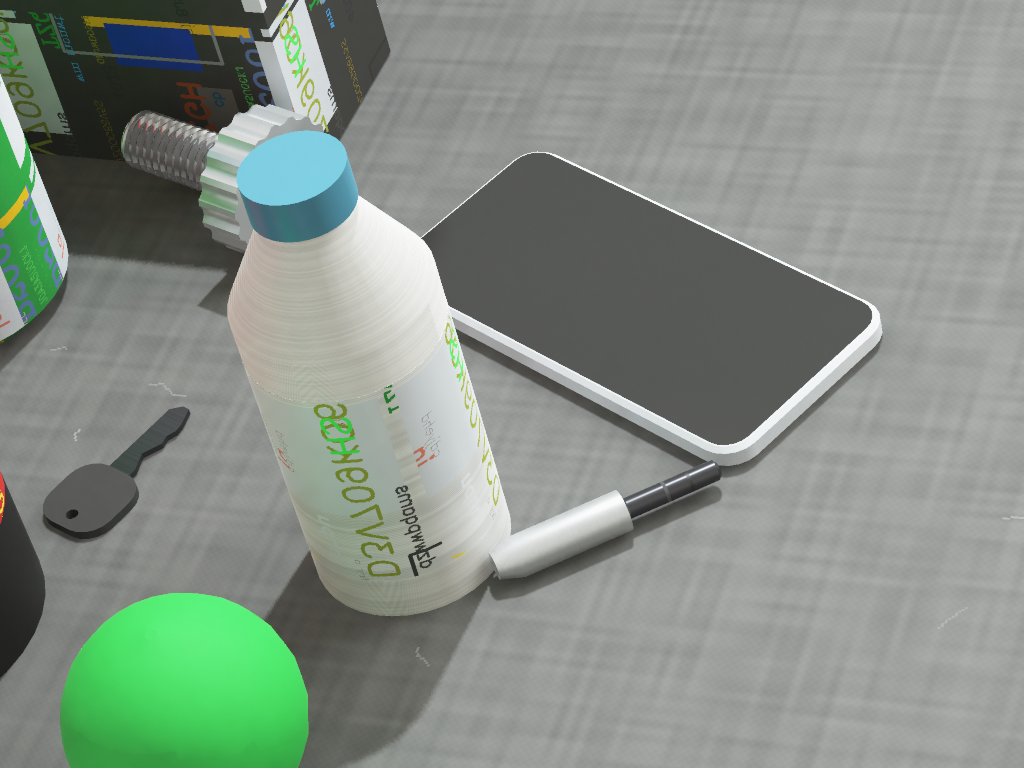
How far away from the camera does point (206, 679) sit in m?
0.89

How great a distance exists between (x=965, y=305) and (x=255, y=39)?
0.800 feet

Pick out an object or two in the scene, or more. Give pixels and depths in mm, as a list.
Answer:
- phone (645,307): 1038 mm
- bottle (362,386): 916 mm

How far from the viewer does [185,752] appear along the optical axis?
887mm

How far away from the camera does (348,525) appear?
95.3 cm

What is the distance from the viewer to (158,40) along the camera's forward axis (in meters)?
1.11

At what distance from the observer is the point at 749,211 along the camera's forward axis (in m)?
1.07

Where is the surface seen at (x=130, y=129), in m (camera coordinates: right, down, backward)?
(-0.125, -0.083, -1.116)

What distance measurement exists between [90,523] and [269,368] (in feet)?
0.44

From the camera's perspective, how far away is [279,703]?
90.0 cm

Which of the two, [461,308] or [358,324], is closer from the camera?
[358,324]

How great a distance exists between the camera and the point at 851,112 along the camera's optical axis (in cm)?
109.7

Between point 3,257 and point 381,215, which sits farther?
point 3,257

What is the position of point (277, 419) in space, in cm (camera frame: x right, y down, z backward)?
(-6.4, 1.0, -93.5)

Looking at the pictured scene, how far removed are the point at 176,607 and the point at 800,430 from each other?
20.1cm

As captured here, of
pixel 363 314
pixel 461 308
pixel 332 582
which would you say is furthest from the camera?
pixel 461 308

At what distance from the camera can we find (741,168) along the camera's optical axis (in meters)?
1.09

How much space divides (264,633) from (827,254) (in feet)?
0.79
